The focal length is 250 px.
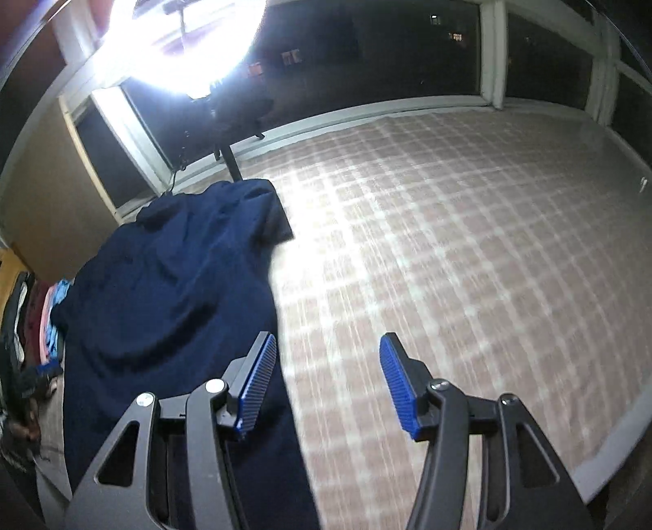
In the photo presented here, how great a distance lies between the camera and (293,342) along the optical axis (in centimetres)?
22.7

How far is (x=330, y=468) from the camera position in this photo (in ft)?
0.52

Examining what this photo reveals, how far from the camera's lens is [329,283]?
0.25m

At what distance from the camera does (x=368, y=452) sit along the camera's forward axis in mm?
161

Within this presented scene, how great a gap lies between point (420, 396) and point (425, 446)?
5.40 inches

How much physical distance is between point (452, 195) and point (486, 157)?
0.439 ft

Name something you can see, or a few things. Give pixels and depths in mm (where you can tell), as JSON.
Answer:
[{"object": "bare checked cloth", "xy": [448, 245], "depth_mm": 243}, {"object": "stand", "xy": [228, 151]}]

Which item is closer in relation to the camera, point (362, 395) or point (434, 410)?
point (434, 410)

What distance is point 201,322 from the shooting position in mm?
253

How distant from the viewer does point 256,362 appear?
0.299ft

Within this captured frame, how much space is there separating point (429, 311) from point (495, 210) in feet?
0.54

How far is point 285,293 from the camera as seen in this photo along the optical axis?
25.6 centimetres

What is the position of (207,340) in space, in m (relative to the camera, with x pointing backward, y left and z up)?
(-0.240, 0.125, -0.072)

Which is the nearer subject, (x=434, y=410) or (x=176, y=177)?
(x=434, y=410)

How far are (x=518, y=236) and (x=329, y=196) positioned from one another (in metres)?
0.24

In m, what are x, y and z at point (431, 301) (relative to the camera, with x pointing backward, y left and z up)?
(-0.217, -0.098, -0.027)

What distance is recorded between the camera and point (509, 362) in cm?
16.7

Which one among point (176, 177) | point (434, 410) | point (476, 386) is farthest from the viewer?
point (176, 177)
